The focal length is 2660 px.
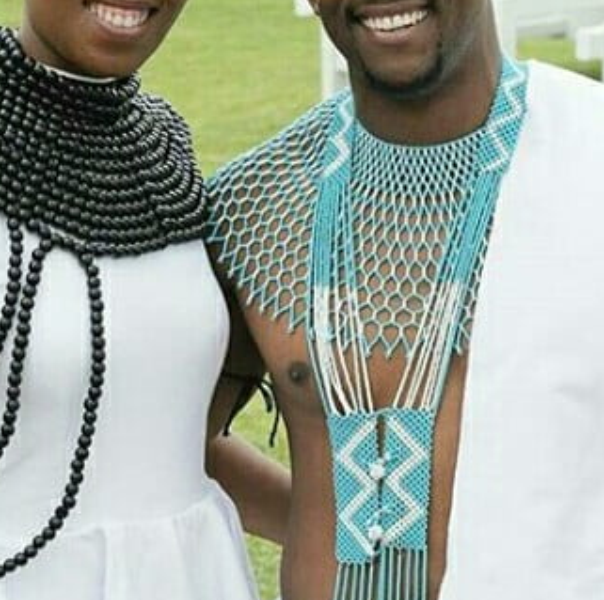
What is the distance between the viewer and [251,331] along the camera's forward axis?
341cm

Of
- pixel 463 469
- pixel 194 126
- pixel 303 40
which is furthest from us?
pixel 303 40

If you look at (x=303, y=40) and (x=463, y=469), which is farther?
(x=303, y=40)

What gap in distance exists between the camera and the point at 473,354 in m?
3.11

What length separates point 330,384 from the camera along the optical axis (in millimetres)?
3282

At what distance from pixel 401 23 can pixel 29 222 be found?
0.51 metres

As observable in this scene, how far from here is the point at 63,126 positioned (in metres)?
3.25

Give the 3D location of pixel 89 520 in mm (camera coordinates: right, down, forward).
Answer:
(-255, 264, 3191)

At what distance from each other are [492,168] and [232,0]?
1128cm

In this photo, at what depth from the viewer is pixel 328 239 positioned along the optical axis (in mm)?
3365

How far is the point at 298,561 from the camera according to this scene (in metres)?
3.33

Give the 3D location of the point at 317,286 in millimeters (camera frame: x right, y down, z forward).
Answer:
(19, -17, 3350)

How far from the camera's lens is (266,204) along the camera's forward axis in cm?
342

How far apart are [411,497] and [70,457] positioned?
410 mm

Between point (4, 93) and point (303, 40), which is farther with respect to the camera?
point (303, 40)

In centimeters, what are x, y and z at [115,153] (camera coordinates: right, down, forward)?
(-23, -18, 329)

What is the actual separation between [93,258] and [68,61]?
25 centimetres

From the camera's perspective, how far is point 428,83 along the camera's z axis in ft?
10.7

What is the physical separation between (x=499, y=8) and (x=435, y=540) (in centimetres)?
856

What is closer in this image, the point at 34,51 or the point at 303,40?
the point at 34,51

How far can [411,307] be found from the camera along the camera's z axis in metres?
3.29

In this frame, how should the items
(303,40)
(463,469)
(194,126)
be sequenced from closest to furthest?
(463,469) < (194,126) < (303,40)

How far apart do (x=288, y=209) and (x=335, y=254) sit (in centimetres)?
9
